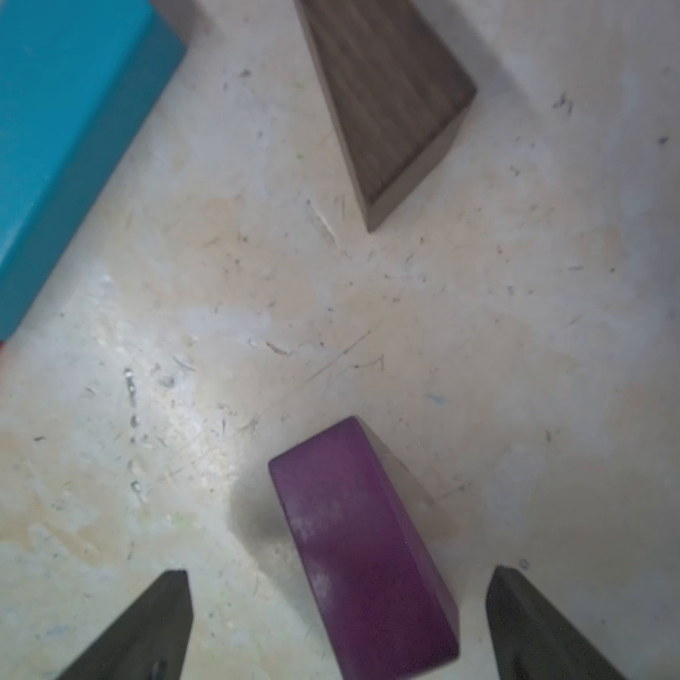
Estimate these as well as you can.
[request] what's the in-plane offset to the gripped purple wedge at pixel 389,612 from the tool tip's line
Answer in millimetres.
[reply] 11 mm to the right, 3 mm down
